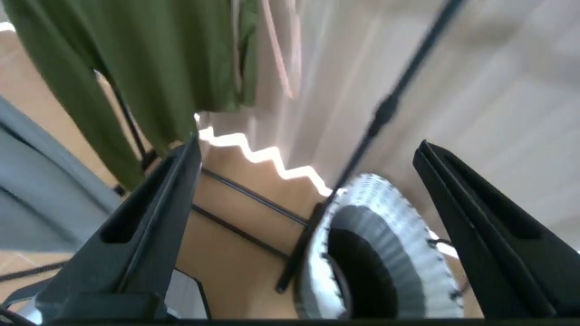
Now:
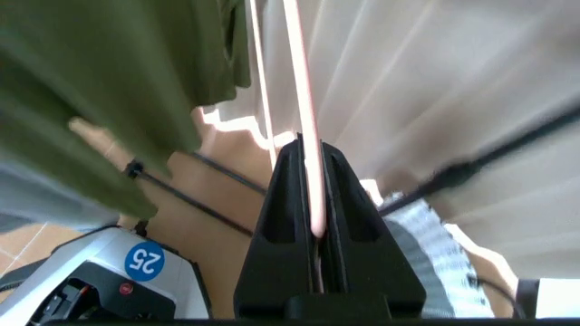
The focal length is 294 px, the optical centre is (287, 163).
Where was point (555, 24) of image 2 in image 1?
[456, 21]
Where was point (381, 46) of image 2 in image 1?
[340, 47]
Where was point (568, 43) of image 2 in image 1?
[469, 35]
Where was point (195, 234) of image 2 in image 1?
[188, 229]
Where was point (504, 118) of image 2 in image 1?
[444, 104]
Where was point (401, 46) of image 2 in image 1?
[355, 46]
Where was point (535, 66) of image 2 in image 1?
[453, 55]
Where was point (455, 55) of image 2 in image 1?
[395, 50]
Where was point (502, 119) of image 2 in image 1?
[443, 105]
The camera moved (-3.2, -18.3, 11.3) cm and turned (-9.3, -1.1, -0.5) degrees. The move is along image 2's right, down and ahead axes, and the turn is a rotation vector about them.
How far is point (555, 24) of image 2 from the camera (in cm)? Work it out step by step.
Same point in image 1: (456, 21)
Lens distortion: small
With the camera's turn undone = (456, 21) rotated by (9.3, 1.1, 0.5) degrees = (483, -44)
Disparity in x = 483 - 555 = -72 px
Pixels from centre = 483 - 287 = 196 px
Depth = (focal length × move right - pixels from centre × move ahead) / disparity = (294 × (-3.2) - 196 × 11.3) / (-72) = (-940.8 - 2214.8) / (-72) = -3155.6 / (-72) = 43.8 cm
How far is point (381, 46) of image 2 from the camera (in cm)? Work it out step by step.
Same point in image 1: (340, 47)
Lens distortion: small
With the camera's turn undone = (340, 47) rotated by (9.3, 1.1, 0.5) degrees = (352, -13)
Disparity in y = -13 - 46 = -59 px
Pixels from centre = -13 - 163 = -176 px
Depth = (focal length × move down - pixels from centre × move ahead) / disparity = (294 × (-18.3) - (-176) × 11.3) / (-59) = (-5380.2 - (-1988.8)) / (-59) = -3391.4 / (-59) = 57.5 cm
